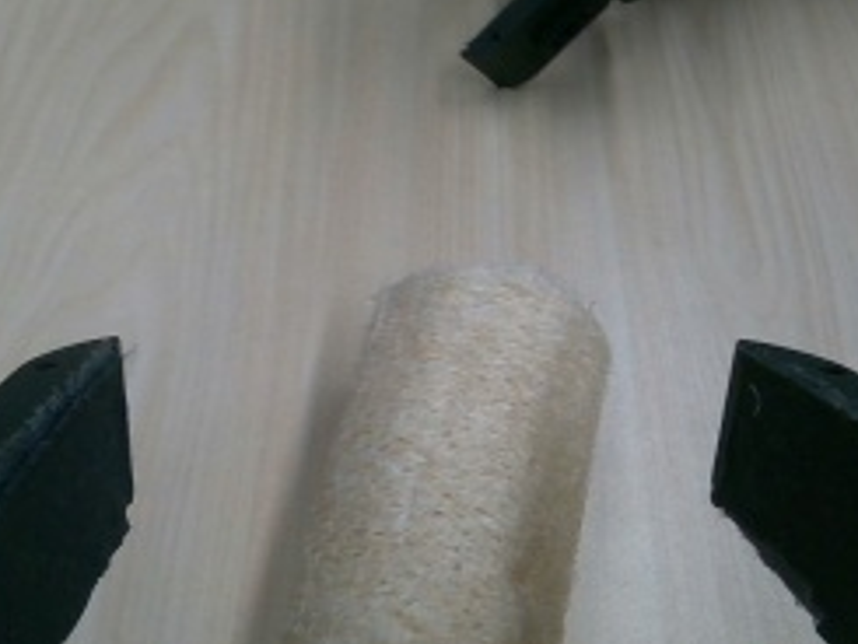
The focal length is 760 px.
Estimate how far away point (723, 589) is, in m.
0.162
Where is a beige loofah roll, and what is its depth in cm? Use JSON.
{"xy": [425, 631], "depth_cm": 11.1}
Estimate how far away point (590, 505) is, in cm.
17.1
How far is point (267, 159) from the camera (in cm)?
22.6
